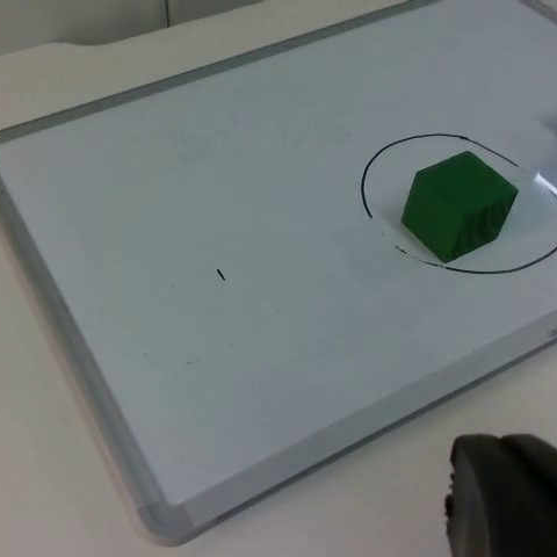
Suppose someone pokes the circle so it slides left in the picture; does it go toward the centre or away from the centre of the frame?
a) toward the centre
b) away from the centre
a)
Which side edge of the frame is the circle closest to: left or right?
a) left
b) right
b)
